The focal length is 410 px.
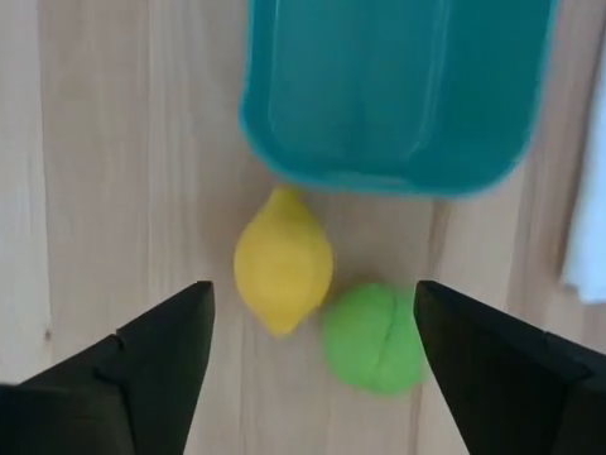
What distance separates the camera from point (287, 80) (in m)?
0.187

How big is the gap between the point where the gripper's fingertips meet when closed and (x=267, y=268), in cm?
6.0

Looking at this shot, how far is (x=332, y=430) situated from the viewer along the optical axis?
220 mm

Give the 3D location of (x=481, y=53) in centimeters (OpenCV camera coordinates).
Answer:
(7.3, -7.1, 17.1)

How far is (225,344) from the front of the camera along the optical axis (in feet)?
0.668

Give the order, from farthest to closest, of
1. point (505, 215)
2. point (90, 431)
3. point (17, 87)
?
point (505, 215) → point (17, 87) → point (90, 431)

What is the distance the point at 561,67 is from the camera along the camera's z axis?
8.17 inches

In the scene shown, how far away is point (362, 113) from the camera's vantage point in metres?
0.194

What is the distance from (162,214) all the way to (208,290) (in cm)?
10.1

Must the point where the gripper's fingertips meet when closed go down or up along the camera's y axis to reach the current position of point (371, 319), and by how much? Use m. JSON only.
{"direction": "down", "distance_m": 0.020}

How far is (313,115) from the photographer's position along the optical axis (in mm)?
191

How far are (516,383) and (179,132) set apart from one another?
0.164 meters

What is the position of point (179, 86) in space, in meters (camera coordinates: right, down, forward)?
(-0.056, -0.064, 0.183)

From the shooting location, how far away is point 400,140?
0.199 metres

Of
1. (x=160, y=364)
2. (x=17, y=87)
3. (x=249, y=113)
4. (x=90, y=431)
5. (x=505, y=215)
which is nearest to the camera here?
(x=90, y=431)

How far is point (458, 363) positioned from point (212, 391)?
0.154 metres

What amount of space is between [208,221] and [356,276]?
7.8 centimetres

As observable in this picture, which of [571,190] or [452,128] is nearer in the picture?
[452,128]

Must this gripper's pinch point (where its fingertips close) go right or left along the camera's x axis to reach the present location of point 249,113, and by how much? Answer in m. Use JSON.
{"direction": "left", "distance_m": 0.024}

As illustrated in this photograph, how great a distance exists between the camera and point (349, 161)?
19.7 centimetres

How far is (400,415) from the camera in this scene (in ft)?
0.735

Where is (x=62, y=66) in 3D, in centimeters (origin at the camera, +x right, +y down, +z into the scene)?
(-10.6, -7.1, 17.4)

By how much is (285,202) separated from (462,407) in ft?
0.354

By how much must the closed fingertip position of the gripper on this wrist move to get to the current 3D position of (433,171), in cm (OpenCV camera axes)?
(5.0, -4.4, 6.4)

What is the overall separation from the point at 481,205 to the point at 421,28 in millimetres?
91

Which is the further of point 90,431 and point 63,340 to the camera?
point 63,340

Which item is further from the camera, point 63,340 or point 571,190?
point 571,190
